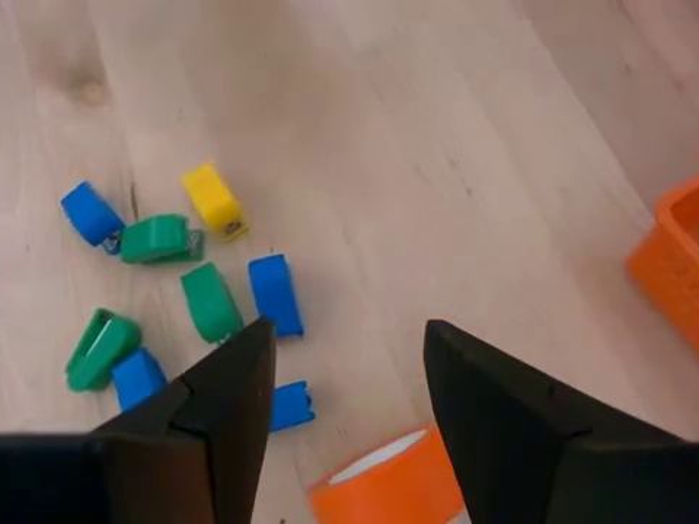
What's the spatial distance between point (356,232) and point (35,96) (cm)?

~21.1 centimetres.

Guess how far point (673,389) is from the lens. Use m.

~0.216 metres.

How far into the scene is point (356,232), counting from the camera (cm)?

~23.9 centimetres.

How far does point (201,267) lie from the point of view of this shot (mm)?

~220 millimetres.

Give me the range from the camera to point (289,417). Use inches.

~7.9 inches.

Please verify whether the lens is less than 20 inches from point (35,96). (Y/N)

Y.

